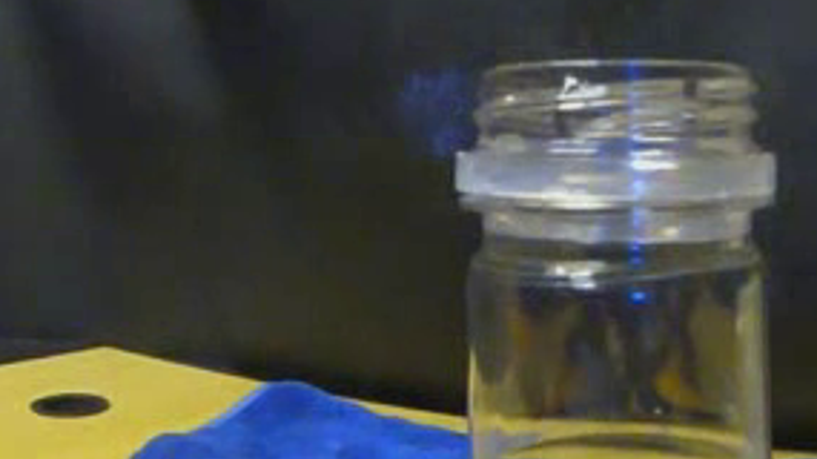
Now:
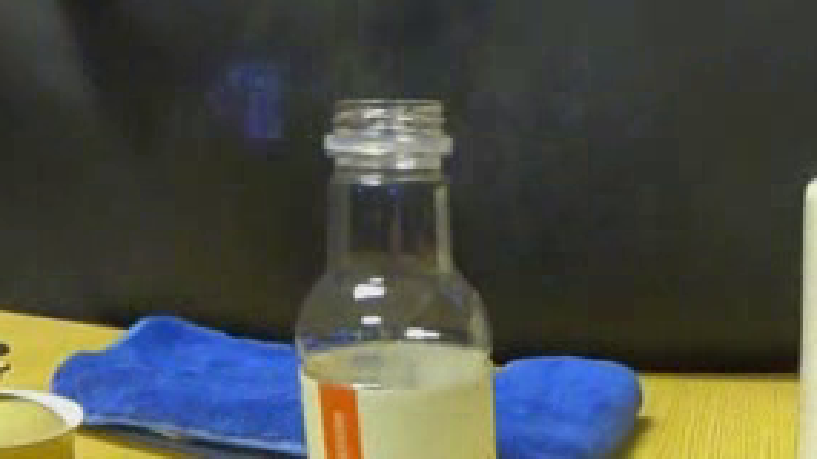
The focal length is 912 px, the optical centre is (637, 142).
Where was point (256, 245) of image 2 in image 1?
[421, 288]
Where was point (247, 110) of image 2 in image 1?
[425, 124]
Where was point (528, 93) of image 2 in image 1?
[787, 87]
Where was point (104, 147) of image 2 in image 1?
[232, 163]
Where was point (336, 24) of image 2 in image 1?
out of view
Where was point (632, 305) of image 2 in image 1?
out of view
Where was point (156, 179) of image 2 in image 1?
[295, 202]
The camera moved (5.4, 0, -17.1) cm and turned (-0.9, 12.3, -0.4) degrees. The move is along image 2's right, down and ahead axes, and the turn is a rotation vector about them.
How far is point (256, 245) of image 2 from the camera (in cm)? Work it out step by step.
Same point in image 1: (421, 288)
Lens distortion: too large to triangulate
Estimated depth ~ 69.3 cm
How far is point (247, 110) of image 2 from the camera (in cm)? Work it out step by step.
Same point in image 1: (425, 124)
Lens distortion: too large to triangulate
Estimated depth ~ 67.8 cm
